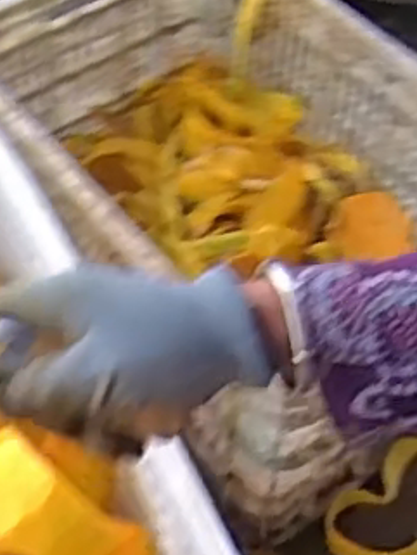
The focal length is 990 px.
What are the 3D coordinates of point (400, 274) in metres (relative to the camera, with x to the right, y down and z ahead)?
(0.089, -0.002, 0.468)

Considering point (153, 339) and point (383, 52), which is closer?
point (153, 339)

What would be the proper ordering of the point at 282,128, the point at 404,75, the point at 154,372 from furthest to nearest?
the point at 282,128
the point at 404,75
the point at 154,372

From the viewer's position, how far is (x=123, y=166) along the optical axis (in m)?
1.075

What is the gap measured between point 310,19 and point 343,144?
14.3 cm

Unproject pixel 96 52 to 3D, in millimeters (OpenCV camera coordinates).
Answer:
(-127, -254, 1102)

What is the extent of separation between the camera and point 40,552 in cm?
70.2

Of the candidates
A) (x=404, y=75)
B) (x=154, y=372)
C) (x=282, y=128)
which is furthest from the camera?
(x=282, y=128)

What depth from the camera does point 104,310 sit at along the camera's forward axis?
1.444 feet

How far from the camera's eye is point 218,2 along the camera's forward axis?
1105 millimetres

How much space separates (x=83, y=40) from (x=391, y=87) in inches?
13.45

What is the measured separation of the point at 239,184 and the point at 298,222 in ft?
0.236

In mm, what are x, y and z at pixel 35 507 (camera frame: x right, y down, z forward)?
(-117, 153, 693)

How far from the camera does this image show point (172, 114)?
1195mm

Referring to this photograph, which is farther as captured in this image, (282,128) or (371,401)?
(282,128)

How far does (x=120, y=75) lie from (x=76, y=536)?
59.3cm

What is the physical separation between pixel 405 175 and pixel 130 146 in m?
0.304

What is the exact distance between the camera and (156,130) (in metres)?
1.192

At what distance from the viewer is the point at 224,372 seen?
449mm

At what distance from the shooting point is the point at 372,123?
3.362 feet

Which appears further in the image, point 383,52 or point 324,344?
point 383,52

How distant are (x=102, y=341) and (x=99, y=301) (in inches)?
0.75

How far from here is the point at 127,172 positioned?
107.6 cm
